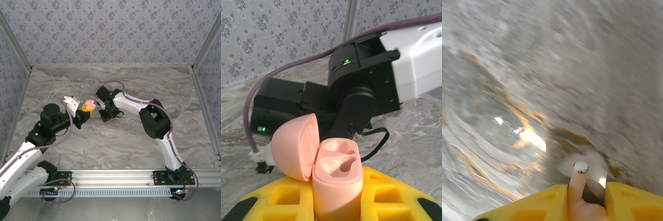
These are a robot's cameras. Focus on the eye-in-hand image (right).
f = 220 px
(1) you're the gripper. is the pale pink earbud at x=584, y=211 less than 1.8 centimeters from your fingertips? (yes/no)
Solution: Yes.
